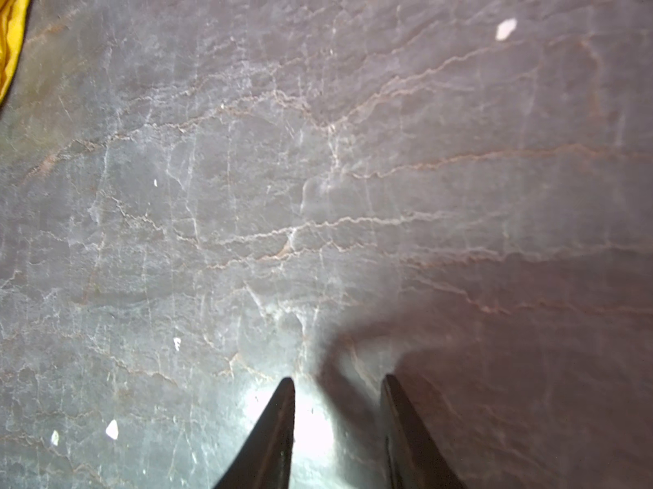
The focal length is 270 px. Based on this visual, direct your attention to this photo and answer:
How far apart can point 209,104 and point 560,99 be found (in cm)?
14.9

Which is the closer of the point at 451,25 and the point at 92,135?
the point at 451,25

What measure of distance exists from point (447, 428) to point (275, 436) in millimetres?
57

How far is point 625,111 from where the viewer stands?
7.9 centimetres

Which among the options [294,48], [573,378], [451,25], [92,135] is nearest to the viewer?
[573,378]

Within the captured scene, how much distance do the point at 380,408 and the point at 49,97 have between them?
28.5 cm

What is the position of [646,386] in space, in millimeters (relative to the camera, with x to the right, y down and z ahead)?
(87, 36, 73)

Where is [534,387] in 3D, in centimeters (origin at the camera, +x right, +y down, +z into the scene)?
(6.3, 4.0, 8.2)

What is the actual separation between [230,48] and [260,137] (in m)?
0.052

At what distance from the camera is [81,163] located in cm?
17.8

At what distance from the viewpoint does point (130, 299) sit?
15.0 centimetres

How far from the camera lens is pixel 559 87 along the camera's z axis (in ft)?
0.283

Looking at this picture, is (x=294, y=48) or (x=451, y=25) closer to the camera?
(x=451, y=25)

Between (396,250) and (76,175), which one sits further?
(76,175)

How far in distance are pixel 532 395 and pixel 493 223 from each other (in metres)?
0.050

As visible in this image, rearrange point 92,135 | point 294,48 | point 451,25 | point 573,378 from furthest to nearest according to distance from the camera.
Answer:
point 92,135
point 294,48
point 451,25
point 573,378

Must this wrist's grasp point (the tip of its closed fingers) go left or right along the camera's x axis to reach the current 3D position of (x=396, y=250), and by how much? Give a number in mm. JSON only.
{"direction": "right", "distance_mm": 25}

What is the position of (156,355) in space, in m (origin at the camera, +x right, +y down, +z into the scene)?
(-0.084, 0.051, 0.140)

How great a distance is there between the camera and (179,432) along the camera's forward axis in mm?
130

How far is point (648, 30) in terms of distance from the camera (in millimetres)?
79

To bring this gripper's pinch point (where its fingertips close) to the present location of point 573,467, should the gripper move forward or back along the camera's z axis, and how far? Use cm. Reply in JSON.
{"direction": "back", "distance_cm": 1.8}

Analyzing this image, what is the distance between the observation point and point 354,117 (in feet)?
0.367

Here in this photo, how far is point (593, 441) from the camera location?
76 mm

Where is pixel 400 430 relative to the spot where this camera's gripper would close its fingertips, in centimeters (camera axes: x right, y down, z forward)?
(1.7, -0.4, -2.6)

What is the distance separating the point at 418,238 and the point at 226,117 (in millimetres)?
108

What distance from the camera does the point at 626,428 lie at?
7.4cm

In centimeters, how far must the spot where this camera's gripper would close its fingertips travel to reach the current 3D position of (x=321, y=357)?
1.5
